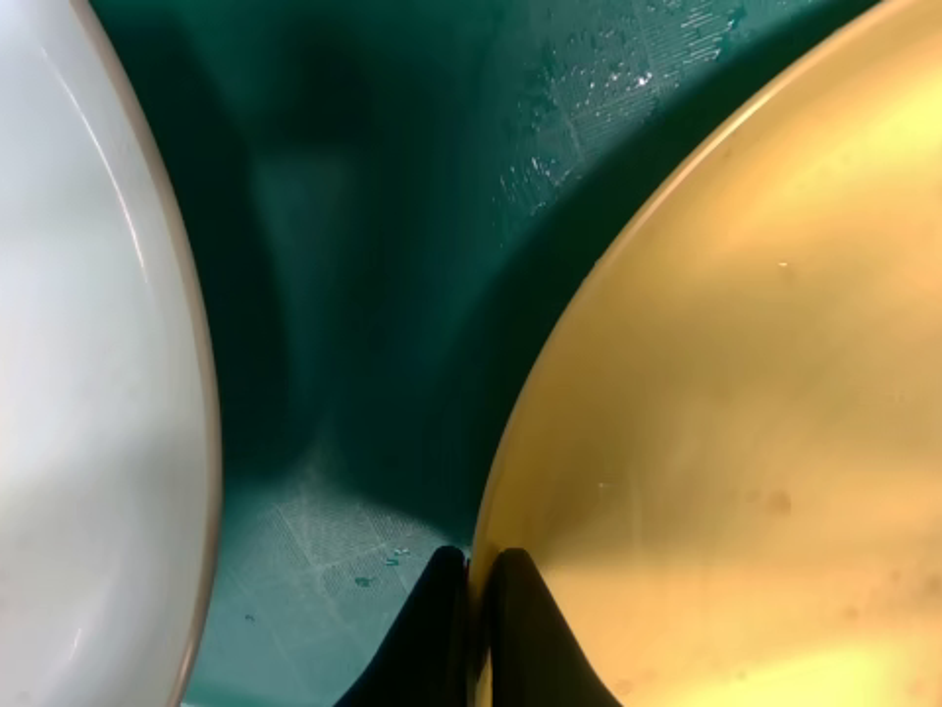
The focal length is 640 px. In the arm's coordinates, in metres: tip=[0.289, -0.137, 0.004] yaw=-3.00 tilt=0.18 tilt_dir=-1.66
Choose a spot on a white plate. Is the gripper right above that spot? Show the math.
White plate: at (8, 393)
Going straight down, the gripper lands at: (473, 549)
Error right in the picture ≈ -0.062 m
Error up in the picture ≈ 0.030 m
Picture right, in the arm's axes = (cos(yaw), sin(yaw)) = (cos(-3.00), sin(-3.00)) = (-0.990, -0.141)
Picture up, in the arm's axes = (-sin(yaw), cos(yaw)) = (0.141, -0.990)
Move = error right * picture right + error up * picture up = -0.062 * (-0.990, -0.141) + 0.030 * (0.141, -0.990) = (0.066, -0.021) m
Goal = tip + move = (0.289, -0.137) + (0.066, -0.021) = (0.355, -0.158) m
Length of the move = sqrt(0.066^2 + (-0.021)^2) = 0.069 m
Lined up (within 0.02 m)? 0.069 >= 0.02, so no
